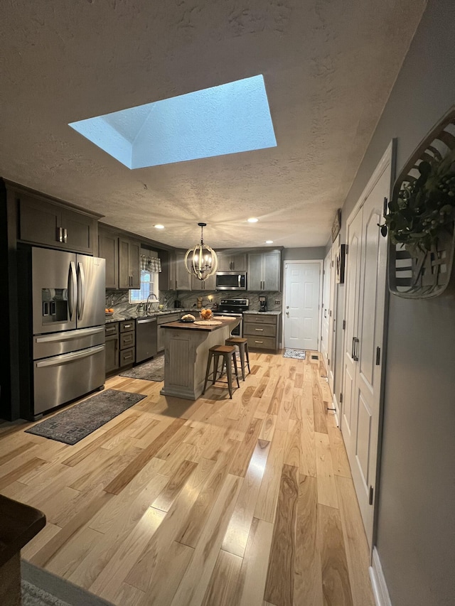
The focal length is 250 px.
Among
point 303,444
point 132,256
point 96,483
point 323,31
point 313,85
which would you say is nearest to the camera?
point 323,31

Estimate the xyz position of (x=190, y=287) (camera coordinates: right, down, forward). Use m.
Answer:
(-0.93, -0.40, 6.45)

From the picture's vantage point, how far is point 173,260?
649 cm

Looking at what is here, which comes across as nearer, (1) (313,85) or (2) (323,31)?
(2) (323,31)

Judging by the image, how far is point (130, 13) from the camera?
3.16 ft

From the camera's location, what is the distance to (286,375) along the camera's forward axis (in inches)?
168

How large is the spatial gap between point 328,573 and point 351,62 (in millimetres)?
2465

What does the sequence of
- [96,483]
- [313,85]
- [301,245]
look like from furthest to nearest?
[301,245] > [96,483] > [313,85]

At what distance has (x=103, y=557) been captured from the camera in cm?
134

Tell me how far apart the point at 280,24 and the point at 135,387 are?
3.90 m

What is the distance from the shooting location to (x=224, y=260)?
630cm

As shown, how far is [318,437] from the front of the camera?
2479 mm

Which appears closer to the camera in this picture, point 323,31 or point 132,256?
point 323,31

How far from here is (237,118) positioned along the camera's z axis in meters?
1.87

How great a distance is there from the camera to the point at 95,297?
3.36 m

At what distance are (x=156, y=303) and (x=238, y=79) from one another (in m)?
5.40

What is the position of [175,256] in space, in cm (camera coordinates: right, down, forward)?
(-133, -119, 654)

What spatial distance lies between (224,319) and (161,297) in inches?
116

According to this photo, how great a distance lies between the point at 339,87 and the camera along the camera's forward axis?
1.28 m

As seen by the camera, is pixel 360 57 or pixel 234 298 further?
pixel 234 298

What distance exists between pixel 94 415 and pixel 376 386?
2843 mm

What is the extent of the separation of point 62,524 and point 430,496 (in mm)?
1933

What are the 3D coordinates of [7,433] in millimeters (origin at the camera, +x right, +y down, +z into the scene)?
(-2158, 1276, 2486)
